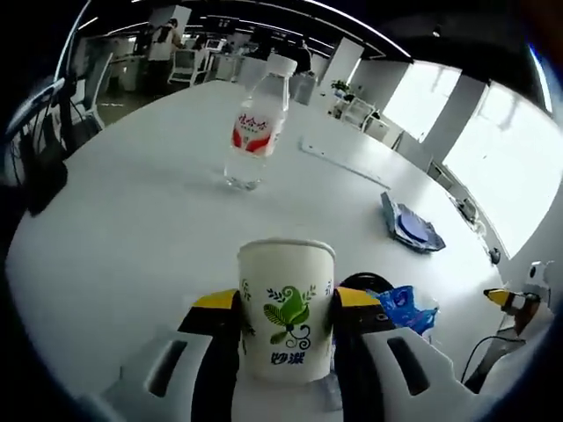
distance from camera to the spot at (x=407, y=93): 285.4cm
Euclidean distance the spot at (x=359, y=170) to the spot at (x=387, y=120): 409.7cm
the spot at (x=359, y=170)/the spot at (x=153, y=139) farther from lens: the spot at (x=359, y=170)
farthest of the spot at (x=222, y=263) and the spot at (x=288, y=294): the spot at (x=222, y=263)
viewer distance to the spot at (x=387, y=120): 344.9cm
the spot at (x=387, y=300) depth (from camera): 15.9cm
